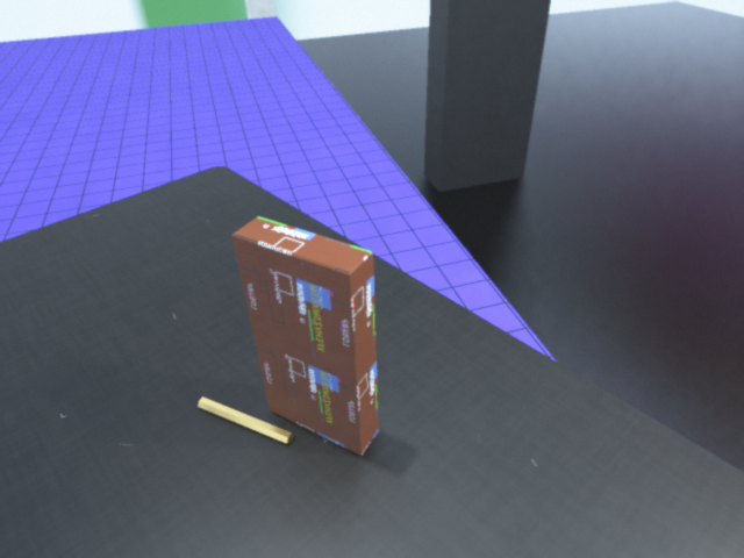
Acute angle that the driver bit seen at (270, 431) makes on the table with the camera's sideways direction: 26°
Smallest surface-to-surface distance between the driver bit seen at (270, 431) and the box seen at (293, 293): 0.8 cm
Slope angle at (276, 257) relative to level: 89°
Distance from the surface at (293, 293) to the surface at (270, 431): 9.7 cm
